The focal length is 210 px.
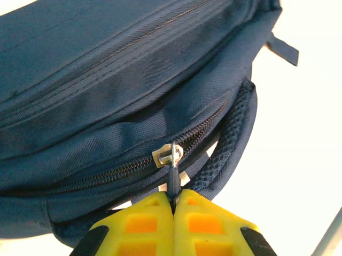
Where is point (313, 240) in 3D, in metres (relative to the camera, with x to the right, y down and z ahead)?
(0.157, 0.125, 0.227)

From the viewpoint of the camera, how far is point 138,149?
0.398 feet

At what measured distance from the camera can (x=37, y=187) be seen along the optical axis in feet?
0.375

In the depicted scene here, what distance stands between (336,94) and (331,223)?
0.569 feet

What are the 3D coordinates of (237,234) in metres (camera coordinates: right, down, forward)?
(0.019, 0.030, 0.058)

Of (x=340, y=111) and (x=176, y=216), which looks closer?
(x=176, y=216)

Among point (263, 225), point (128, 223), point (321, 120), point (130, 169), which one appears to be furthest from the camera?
point (321, 120)

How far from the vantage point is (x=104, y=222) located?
0.065m

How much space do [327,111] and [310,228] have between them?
15.3 centimetres

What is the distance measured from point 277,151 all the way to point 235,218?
7.76 inches

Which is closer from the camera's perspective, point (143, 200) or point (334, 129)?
point (143, 200)

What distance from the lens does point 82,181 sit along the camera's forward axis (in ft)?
0.380

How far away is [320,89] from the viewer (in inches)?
11.08

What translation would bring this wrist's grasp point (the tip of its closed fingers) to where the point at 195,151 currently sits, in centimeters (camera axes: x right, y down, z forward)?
(1.5, -1.9, 4.0)

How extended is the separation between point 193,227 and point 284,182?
0.664ft

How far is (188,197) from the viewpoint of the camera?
0.083 m

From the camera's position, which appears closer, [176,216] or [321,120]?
[176,216]

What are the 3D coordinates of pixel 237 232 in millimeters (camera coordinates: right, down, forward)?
(19, 30, 59)

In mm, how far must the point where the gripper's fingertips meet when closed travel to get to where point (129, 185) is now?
36

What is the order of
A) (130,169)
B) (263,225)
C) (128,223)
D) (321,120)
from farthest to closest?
(321,120)
(263,225)
(130,169)
(128,223)

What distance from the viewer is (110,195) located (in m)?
0.117

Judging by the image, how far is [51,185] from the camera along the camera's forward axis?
4.53 inches

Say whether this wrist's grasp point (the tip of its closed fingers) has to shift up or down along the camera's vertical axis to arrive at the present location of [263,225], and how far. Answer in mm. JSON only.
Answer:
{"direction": "down", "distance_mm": 65}

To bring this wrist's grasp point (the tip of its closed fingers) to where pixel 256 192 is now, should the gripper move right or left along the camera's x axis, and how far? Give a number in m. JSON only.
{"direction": "right", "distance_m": 0.088}

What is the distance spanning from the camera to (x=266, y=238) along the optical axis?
209 mm

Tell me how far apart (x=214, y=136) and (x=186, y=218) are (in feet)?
0.259

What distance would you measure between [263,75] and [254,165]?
0.111 metres
